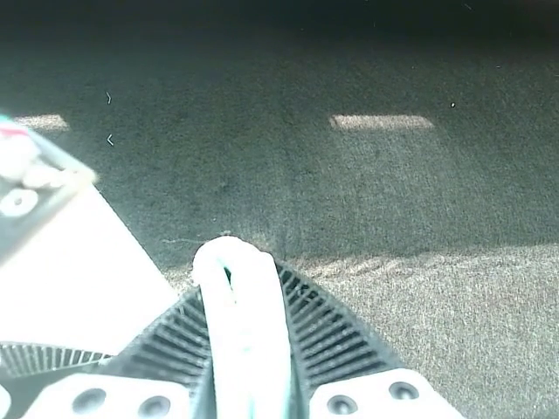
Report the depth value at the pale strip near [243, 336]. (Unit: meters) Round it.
0.10 meters.
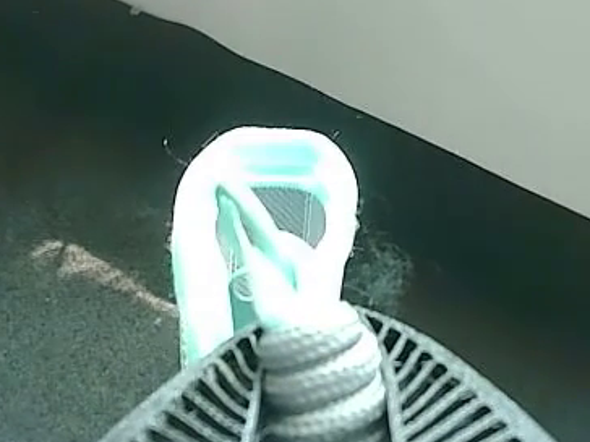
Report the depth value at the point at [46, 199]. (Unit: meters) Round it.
0.44 meters.
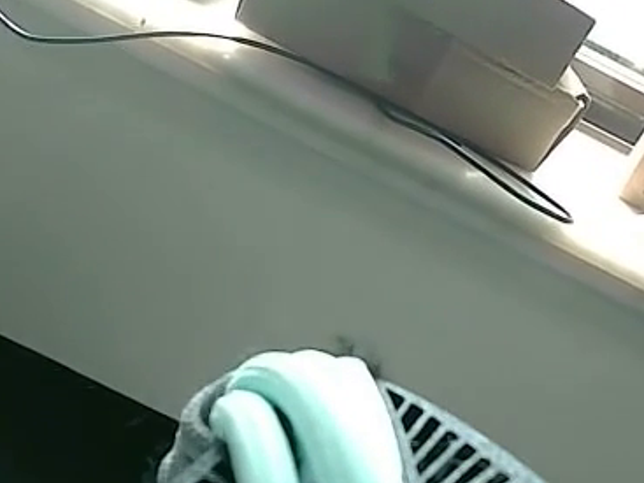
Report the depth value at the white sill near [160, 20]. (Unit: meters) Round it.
0.43 meters.
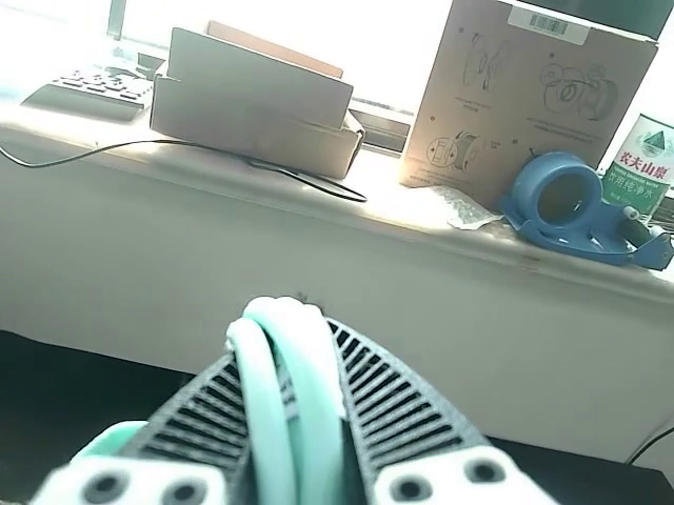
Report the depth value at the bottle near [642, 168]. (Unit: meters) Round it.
0.50 meters.
